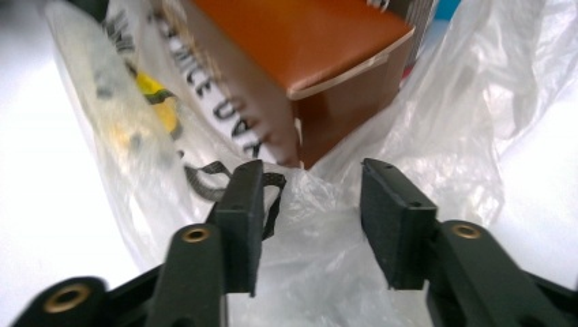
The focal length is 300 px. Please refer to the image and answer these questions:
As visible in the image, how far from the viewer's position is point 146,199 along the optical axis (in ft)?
0.351

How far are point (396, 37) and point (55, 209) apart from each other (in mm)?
155

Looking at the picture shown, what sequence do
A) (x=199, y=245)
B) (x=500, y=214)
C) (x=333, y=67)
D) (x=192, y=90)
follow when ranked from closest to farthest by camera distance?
(x=199, y=245)
(x=333, y=67)
(x=500, y=214)
(x=192, y=90)

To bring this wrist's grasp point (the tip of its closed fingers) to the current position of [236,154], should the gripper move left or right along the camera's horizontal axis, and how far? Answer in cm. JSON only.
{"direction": "left", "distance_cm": 3.2}

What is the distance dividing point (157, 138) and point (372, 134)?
9.2 cm

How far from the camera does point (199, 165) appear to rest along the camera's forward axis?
11.6 cm

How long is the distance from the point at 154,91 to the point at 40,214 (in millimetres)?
76

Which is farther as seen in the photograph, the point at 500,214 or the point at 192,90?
the point at 192,90

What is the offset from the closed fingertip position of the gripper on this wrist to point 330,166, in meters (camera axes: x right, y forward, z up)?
(0.006, -0.004, 0.005)

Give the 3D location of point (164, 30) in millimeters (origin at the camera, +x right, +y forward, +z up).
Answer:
(-84, 198, 90)

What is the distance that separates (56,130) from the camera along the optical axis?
158mm

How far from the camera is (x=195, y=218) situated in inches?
3.95

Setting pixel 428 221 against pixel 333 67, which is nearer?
pixel 428 221

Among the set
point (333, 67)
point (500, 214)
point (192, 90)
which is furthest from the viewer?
point (192, 90)

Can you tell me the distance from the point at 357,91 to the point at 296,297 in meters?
0.075

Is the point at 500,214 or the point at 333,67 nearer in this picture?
the point at 333,67

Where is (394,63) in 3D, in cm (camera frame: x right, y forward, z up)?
(3.8, 10.6, 3.6)

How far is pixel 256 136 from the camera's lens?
0.139m

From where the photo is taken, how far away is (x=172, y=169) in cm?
11.6

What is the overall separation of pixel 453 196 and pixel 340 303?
0.056 metres

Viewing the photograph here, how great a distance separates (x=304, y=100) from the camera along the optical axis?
90 millimetres

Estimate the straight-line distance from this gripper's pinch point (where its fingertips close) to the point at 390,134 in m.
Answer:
0.041

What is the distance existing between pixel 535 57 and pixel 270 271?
0.552 ft

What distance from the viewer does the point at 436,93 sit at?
14.6cm

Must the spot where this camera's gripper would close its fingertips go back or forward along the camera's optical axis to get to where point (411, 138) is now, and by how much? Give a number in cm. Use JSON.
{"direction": "forward", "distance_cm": 2.0}

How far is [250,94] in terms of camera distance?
11.7 centimetres

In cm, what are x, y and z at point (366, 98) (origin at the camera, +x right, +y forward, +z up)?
(2.9, 11.2, 2.5)
